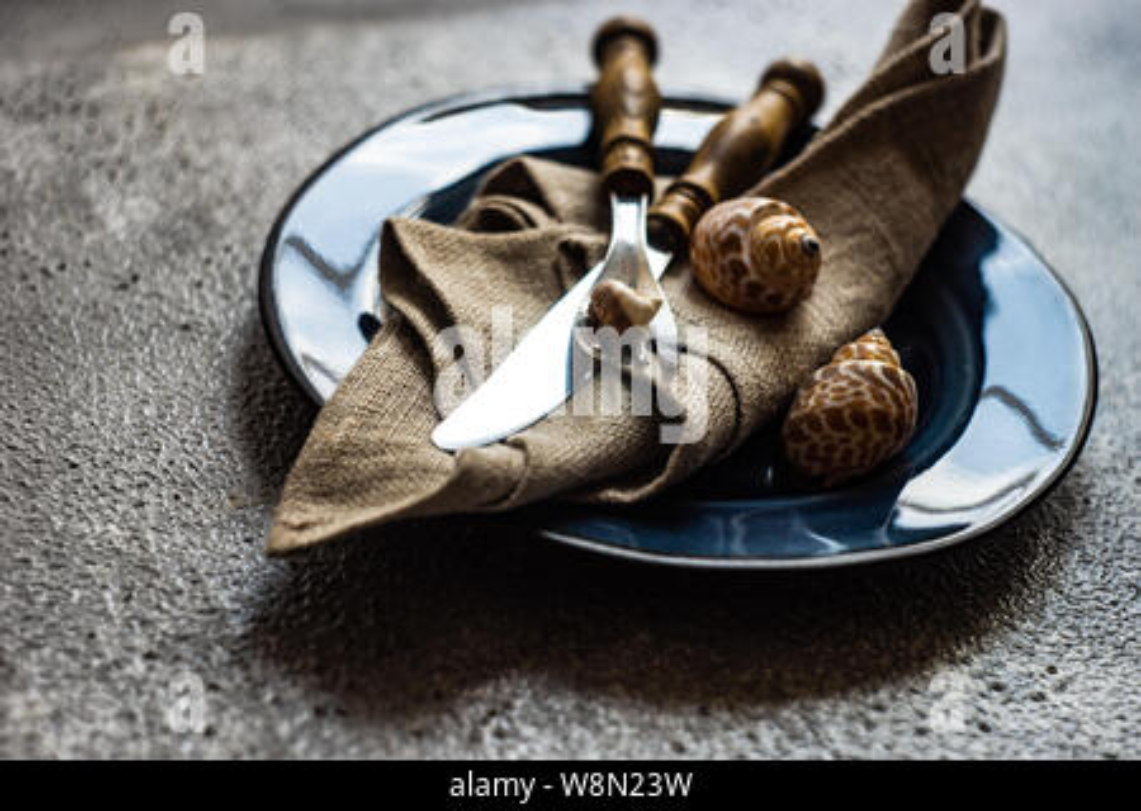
Taking depth into account, what's the distance between the point at (21, 632) and the textured seashell at (850, 411)?
Answer: 9.4in
Roughly how far is the point at (460, 285) from the knife at (670, 234) in the actual scene?
Answer: 3.0in
Between the point at (315, 672) and the knife at (670, 234), how much farther out is the latter?
Answer: 3.8in
Q: distance between the point at (447, 690) and the point at (315, 672)?
Answer: 1.4in
camera to the textured seashell at (850, 411) distance pls
Answer: 21.2in
What is the depth value of the point at (447, 690)?
Answer: 19.9in
What's the camera's distance to the point at (21, 632)?
Answer: 20.1in
